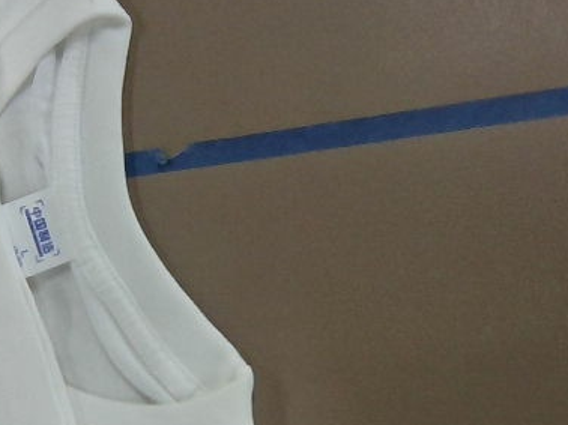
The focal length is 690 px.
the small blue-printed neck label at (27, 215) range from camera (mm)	271
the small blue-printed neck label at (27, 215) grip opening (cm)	2.0
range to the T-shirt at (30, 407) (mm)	258
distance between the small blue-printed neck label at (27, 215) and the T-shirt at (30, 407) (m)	0.073
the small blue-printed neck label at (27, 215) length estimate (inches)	1.2
